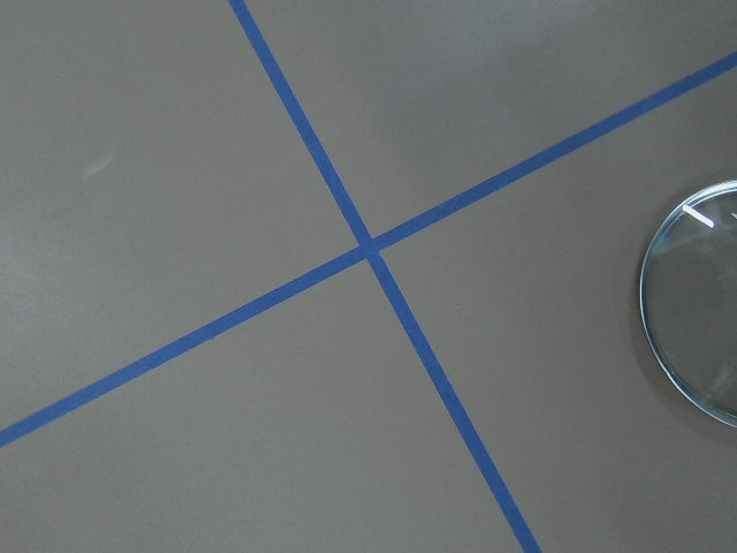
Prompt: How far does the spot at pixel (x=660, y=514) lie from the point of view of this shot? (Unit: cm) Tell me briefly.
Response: It's 35.2 cm away.

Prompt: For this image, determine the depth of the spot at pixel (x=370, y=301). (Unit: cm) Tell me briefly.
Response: Close to 37.0 cm.

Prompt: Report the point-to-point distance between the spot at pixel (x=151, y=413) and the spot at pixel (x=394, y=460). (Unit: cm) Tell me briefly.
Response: Somewhere around 16.7 cm.

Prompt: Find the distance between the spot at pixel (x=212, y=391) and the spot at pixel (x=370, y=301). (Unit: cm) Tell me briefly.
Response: Straight line: 12.3 cm.

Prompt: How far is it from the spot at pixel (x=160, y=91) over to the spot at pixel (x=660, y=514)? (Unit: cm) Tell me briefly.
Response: Close to 45.3 cm.

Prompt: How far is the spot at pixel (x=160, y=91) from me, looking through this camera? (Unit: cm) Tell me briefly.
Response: Somewhere near 38.9 cm.

